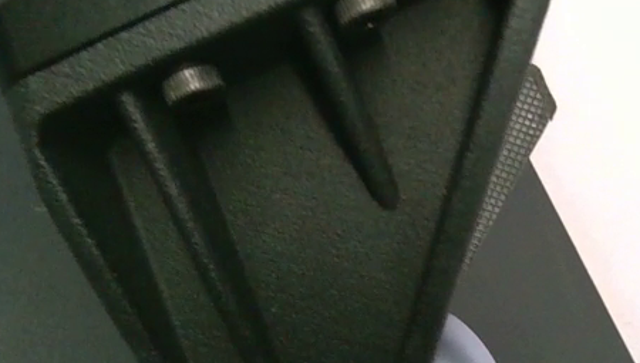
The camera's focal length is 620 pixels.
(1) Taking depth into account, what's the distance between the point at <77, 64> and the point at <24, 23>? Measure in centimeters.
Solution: 0.9 centimeters
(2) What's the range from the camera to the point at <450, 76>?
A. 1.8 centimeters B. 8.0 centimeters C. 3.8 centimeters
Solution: B
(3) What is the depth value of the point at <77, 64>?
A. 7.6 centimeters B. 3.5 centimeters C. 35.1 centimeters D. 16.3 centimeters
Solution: A
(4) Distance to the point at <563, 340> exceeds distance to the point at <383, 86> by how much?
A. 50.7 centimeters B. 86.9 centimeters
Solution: A
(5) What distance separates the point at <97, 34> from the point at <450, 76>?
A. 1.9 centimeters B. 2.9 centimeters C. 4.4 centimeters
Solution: C
